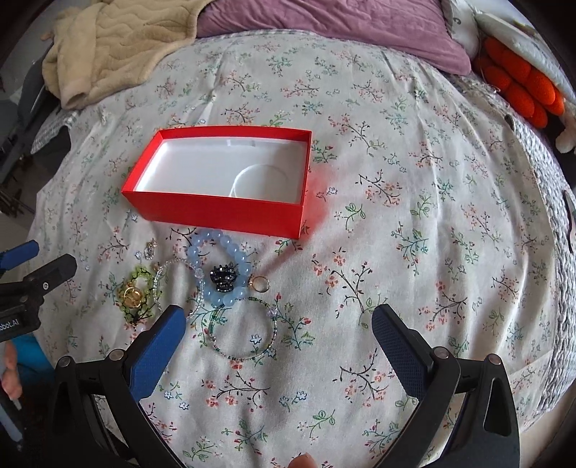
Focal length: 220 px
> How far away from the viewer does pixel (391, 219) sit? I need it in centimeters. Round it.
21
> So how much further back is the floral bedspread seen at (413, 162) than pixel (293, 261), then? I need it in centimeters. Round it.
4
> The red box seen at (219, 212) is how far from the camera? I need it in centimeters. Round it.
19
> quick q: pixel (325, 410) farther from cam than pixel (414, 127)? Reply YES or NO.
NO
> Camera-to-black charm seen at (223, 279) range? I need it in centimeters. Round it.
20
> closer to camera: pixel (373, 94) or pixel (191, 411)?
pixel (191, 411)
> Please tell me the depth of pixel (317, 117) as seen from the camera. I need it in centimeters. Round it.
27
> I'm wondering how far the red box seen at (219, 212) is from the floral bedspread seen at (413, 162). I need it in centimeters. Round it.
25
